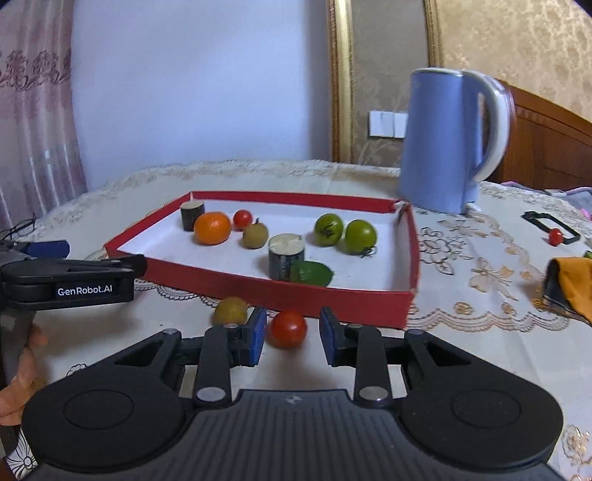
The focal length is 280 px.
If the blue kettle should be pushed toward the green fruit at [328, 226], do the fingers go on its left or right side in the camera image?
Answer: Right.
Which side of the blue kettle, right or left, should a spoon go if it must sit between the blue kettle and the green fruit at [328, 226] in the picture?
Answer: Left.
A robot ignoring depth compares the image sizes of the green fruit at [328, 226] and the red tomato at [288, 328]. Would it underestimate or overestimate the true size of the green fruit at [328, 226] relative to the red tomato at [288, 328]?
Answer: Underestimate.
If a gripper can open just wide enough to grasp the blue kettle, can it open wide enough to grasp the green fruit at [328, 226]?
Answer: Yes.
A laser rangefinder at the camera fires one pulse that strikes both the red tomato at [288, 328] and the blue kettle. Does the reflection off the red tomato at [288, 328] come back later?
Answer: No.
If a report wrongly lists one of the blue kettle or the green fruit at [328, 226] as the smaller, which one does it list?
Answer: The blue kettle.
